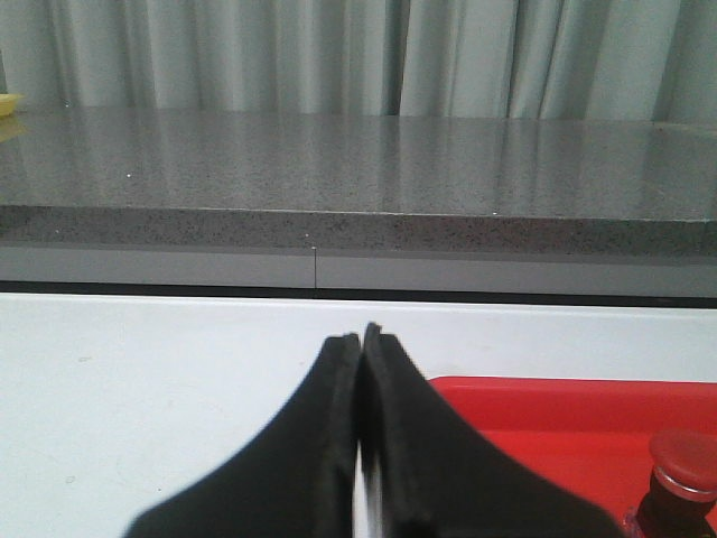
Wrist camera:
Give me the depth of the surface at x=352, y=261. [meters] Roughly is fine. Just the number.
0.56
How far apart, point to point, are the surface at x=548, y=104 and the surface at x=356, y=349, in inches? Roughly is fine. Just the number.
44
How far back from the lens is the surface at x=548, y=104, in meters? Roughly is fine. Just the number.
1.12
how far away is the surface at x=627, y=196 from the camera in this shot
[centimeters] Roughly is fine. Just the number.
60
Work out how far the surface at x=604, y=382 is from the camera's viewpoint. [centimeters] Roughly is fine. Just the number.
40
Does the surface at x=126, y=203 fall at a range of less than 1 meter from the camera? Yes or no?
yes
